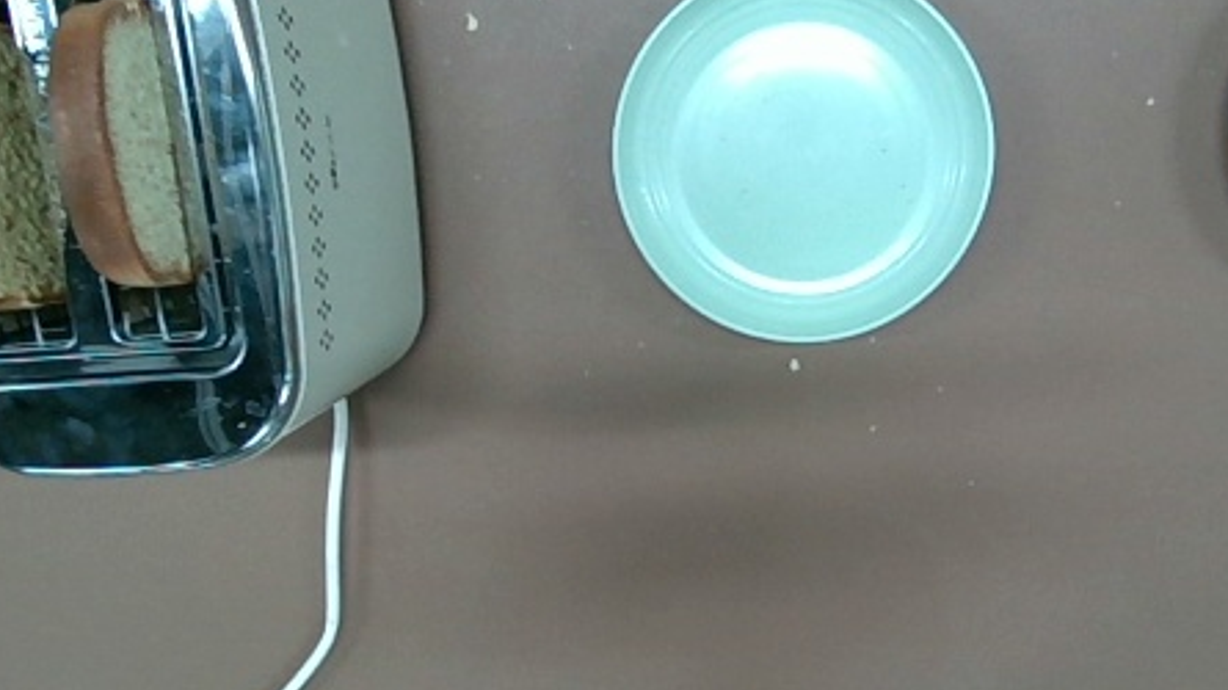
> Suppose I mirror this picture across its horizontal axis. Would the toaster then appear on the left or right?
left
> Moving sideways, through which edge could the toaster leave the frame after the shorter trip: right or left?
left
